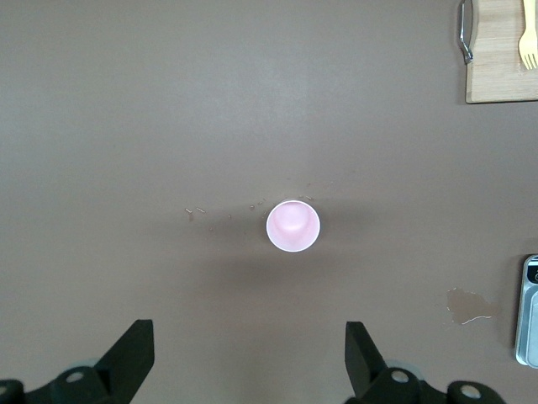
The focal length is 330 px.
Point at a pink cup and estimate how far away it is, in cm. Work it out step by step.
Pixel: (293, 226)
Opposite edges: (266, 226), (319, 226)
Apparent size = 319 − 266 = 53 px
Actual size ≈ 8.3 cm
Depth = focal length × actual size ÷ apparent size = 330 × 8.3 ÷ 53 = 51.7 cm
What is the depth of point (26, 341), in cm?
59.1
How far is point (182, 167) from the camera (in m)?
0.535
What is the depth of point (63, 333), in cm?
58.8
